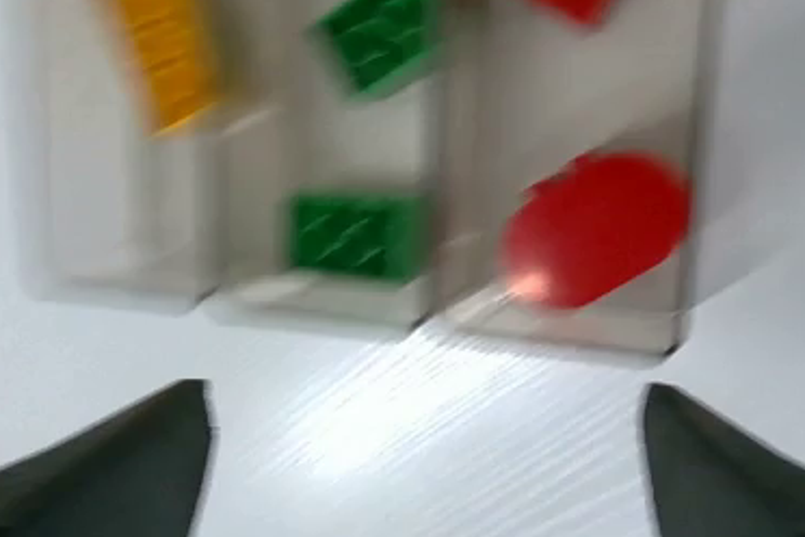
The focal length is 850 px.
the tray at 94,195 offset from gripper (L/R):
left: 15.5 cm
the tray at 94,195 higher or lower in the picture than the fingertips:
higher
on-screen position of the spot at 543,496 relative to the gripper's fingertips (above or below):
below
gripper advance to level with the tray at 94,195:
19.1 cm
